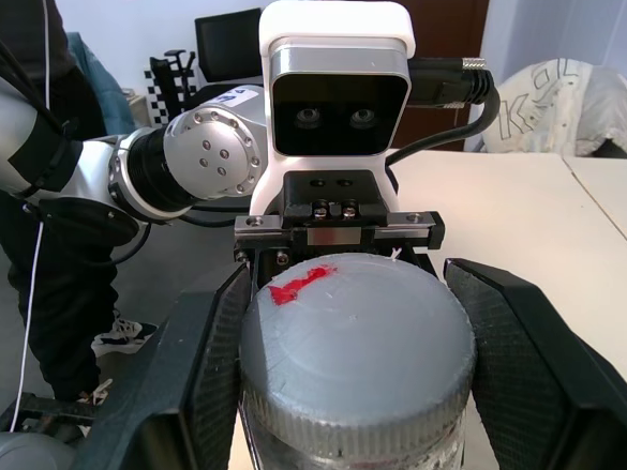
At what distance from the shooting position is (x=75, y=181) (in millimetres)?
291

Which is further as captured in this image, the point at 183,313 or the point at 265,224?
the point at 265,224

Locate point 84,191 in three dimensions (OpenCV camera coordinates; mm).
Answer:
(-158, -30, 293)

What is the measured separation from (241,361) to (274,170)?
0.338ft

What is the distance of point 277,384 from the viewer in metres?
0.073

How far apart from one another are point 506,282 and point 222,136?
20.5 cm

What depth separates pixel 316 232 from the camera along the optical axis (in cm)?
14.4

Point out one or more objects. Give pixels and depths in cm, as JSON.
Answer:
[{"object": "grey lid", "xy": [357, 345], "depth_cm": 7.8}]

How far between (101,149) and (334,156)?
20.5 centimetres

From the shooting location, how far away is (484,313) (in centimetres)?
8.1

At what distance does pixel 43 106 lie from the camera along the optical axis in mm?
276

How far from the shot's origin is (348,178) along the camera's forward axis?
0.530 ft

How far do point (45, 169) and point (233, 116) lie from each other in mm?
135

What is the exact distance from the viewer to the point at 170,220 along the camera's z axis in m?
0.323

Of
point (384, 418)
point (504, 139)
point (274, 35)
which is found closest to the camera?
point (384, 418)

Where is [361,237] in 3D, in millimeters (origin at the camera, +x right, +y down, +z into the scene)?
(17, 1, 147)

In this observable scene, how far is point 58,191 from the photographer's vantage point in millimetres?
286

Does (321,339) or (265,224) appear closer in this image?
(321,339)
